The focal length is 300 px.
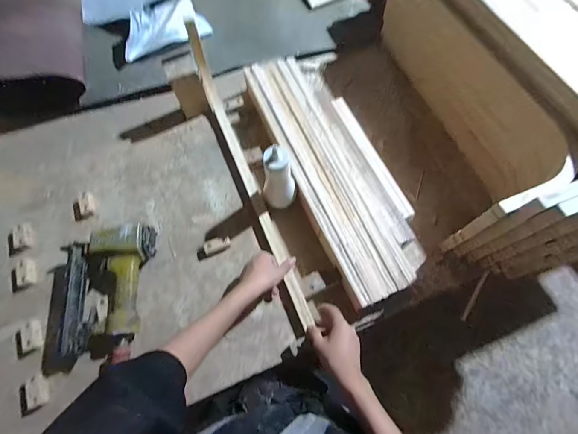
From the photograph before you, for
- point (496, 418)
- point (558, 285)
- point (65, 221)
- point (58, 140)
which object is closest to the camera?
point (65, 221)

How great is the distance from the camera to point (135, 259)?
21.85 inches

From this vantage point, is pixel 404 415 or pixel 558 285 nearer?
pixel 404 415

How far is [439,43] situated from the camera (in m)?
0.684

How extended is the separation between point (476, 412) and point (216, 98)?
1.500m

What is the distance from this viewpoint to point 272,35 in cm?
85.7

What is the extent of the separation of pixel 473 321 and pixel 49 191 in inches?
61.49

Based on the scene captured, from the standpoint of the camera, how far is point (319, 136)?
0.662 metres

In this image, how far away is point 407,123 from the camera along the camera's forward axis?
75.6cm

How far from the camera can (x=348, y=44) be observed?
87.8cm

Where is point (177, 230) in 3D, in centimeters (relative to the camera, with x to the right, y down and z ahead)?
(-23.0, 2.7, 62.2)

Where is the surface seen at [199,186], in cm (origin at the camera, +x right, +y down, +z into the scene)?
(-19.6, -6.6, 66.1)

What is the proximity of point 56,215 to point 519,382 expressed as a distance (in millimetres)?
1709

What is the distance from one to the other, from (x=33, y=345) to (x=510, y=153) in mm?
959

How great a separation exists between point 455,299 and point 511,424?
0.500 m

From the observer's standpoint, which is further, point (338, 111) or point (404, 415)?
point (404, 415)

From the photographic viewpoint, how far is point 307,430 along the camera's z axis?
0.366 meters

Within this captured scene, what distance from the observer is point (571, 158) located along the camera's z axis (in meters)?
0.466

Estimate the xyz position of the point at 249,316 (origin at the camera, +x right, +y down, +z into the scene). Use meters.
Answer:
(-0.072, 0.185, 0.561)

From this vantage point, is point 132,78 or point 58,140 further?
point 132,78

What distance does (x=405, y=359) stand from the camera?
4.377ft

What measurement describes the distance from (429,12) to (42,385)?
1057 mm

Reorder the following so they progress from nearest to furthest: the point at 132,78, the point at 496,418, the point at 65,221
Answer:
the point at 65,221 < the point at 132,78 < the point at 496,418
